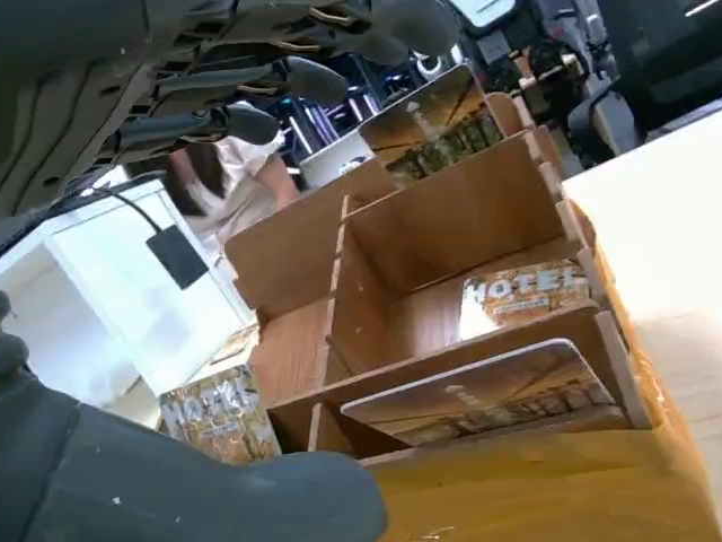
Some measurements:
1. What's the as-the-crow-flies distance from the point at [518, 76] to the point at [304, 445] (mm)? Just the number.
2555
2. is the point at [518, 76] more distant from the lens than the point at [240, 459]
Yep
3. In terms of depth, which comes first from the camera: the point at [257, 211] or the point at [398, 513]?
point at [398, 513]
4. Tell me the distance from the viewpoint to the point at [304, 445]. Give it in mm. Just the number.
192
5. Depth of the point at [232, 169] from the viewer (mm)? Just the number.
1172
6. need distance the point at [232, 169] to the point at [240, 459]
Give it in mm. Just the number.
1058
